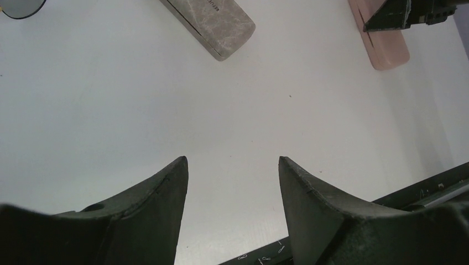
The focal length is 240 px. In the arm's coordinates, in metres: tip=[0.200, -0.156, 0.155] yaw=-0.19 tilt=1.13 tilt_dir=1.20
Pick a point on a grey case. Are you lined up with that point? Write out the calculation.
Grey case: pixel (219, 23)
Spot straight below the gripper: (190, 173)
Gap right in the image ≈ 0.023 m
Gap up in the image ≈ 0.187 m
Image right, in the arm's axes = (cos(yaw), sin(yaw)) = (cos(-0.19), sin(-0.19)) = (0.982, -0.189)
Image up, in the arm's axes = (-sin(yaw), cos(yaw)) = (0.189, 0.982)
Move = gap right * image right + gap up * image up = 0.023 * (0.982, -0.189) + 0.187 * (0.189, 0.982) = (0.058, 0.179) m
New position = tip + move = (0.200, -0.156) + (0.058, 0.179) = (0.258, 0.023) m
Length of the move = sqrt(0.058^2 + 0.179^2) = 0.188 m
Lined up (within 0.02 m)? 0.188 >= 0.02, so no
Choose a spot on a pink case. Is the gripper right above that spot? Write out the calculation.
Pink case: pixel (385, 42)
Spot straight below the gripper: (190, 173)
Gap right in the image ≈ 0.334 m
Gap up in the image ≈ 0.233 m
Image right, in the arm's axes = (cos(yaw), sin(yaw)) = (cos(-0.19), sin(-0.19)) = (0.982, -0.189)
Image up, in the arm's axes = (-sin(yaw), cos(yaw)) = (0.189, 0.982)
Move = gap right * image right + gap up * image up = 0.334 * (0.982, -0.189) + 0.233 * (0.189, 0.982) = (0.372, 0.166) m
New position = tip + move = (0.200, -0.156) + (0.372, 0.166) = (0.572, 0.010) m
Length of the move = sqrt(0.372^2 + 0.166^2) = 0.407 m
Lined up (within 0.02 m)? 0.407 >= 0.02, so no
